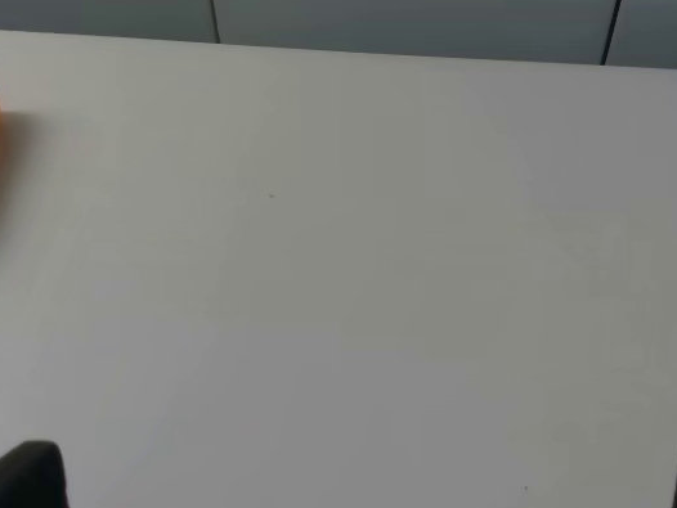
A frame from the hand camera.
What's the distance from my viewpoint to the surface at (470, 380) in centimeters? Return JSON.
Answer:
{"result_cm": 43.6}
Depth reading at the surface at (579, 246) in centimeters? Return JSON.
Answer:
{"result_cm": 50.8}
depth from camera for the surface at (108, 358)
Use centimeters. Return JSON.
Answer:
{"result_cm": 45.2}
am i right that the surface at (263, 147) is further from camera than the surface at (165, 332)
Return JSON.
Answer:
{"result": true}
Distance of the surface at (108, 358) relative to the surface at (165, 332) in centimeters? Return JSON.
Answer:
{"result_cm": 3.5}
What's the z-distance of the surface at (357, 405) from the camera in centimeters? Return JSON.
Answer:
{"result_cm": 42.6}
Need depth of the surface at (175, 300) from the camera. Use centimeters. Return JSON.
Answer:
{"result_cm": 48.2}
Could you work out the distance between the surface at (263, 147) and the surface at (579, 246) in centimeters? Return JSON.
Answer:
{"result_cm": 24.0}
